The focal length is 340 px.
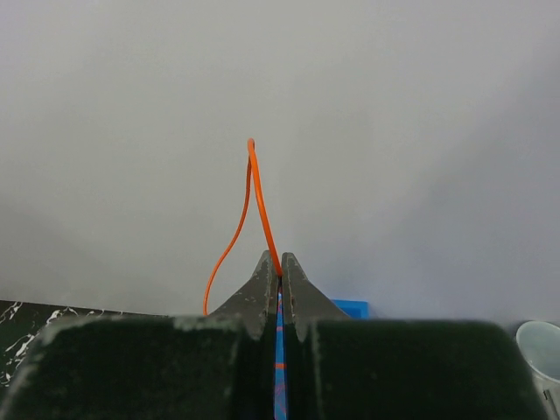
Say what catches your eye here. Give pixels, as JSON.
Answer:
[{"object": "pale cup", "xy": [537, 343]}, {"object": "orange cable", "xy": [260, 197]}]

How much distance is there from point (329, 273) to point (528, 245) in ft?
0.780

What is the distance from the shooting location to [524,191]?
33.2cm

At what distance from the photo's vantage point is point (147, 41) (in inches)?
10.55

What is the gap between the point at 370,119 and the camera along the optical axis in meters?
0.296

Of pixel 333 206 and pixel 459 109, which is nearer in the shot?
pixel 459 109

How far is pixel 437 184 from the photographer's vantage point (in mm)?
338

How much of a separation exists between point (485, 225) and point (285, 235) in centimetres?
22.5

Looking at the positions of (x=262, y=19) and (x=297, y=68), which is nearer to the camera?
(x=262, y=19)

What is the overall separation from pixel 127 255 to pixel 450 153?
0.440 m

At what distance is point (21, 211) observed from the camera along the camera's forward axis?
0.450m

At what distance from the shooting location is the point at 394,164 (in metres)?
0.327

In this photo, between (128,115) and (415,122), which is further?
(128,115)

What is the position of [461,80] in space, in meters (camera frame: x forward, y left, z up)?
(0.264, -0.138, 0.104)

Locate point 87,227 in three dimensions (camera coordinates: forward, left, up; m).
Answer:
(0.460, 0.266, -0.019)

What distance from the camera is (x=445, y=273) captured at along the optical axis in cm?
44.2

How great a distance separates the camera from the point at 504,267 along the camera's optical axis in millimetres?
419

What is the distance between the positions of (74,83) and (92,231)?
9.00 inches
